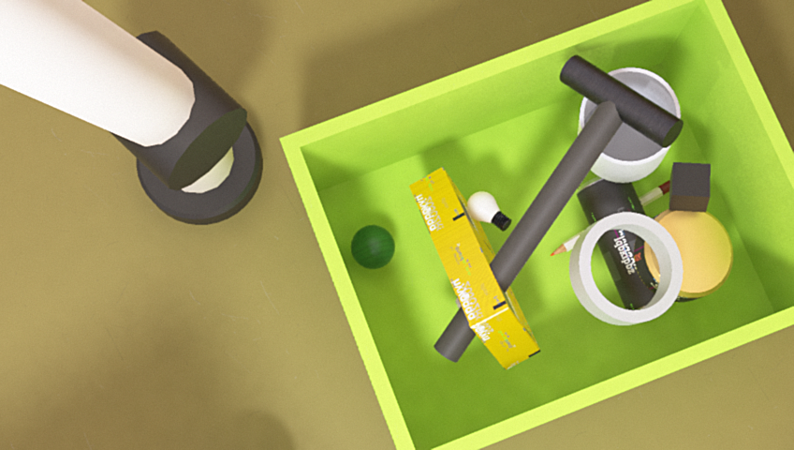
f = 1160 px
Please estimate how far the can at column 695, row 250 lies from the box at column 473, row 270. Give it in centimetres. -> 21.1
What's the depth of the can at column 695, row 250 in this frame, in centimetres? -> 104.3
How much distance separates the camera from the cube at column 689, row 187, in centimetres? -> 102.1
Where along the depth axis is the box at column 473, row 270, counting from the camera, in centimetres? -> 98.8
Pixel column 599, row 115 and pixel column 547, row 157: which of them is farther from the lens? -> pixel column 547, row 157
